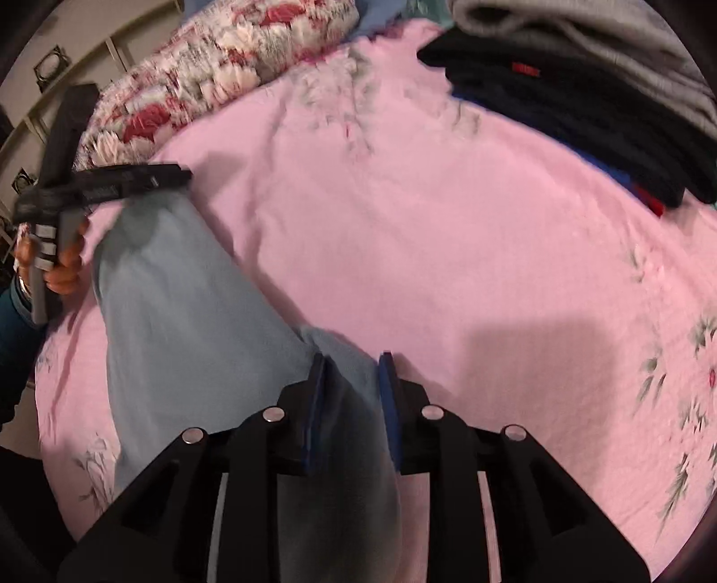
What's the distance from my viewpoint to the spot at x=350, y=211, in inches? 6.8 inches.
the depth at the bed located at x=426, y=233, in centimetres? Looks like 15.5 centimetres.
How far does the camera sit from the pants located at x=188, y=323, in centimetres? 14.3 centimetres, roughly.
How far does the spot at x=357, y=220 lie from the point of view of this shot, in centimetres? I'd estimate 17.0 centimetres.
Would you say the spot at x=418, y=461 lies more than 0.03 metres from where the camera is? Yes
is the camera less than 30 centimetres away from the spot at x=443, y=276 Yes
